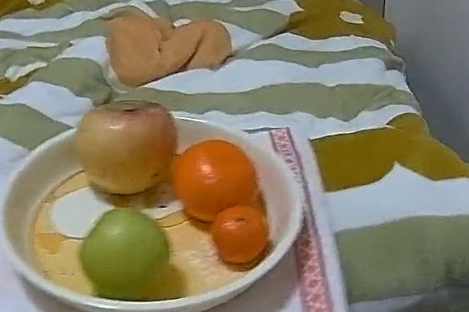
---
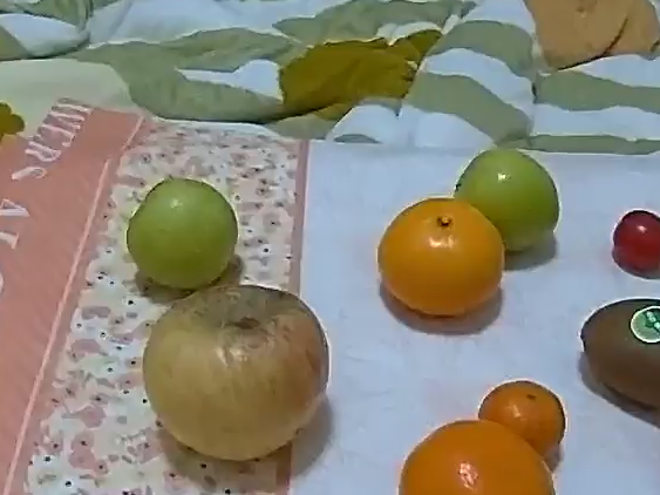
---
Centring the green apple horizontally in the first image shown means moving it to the right.
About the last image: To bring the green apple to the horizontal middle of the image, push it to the right.
